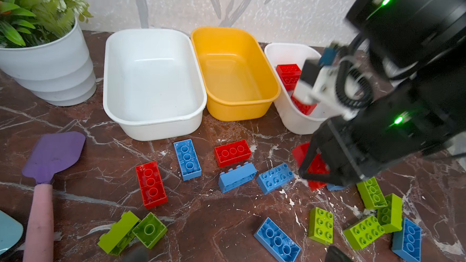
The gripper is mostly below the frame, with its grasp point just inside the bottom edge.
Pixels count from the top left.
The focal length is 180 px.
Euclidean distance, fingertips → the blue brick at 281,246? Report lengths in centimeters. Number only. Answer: 20.4
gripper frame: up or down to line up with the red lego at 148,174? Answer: down
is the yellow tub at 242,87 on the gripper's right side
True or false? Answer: true
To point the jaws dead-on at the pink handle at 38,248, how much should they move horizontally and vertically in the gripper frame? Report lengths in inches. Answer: left: 9.1; down: 3.9
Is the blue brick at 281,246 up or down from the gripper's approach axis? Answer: down
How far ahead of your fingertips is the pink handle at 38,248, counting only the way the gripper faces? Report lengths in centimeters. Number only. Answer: 8.5
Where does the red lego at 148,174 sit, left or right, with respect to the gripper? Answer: left
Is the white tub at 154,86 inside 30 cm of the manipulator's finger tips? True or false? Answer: false
